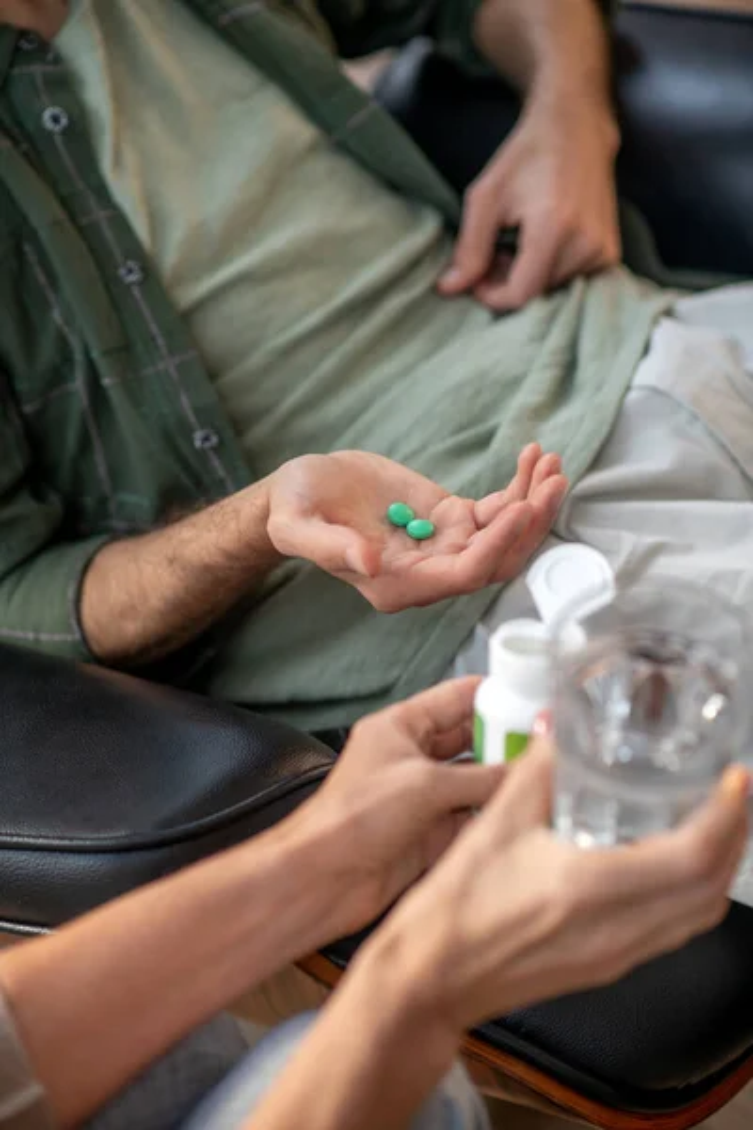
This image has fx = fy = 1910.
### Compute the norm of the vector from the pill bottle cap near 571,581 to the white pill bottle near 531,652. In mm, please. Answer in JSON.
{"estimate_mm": 141}

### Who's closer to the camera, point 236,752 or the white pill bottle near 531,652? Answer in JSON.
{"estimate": "white pill bottle near 531,652"}

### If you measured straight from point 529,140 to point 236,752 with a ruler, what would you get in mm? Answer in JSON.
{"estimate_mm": 502}

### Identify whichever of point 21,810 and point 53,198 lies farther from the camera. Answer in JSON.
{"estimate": "point 53,198"}

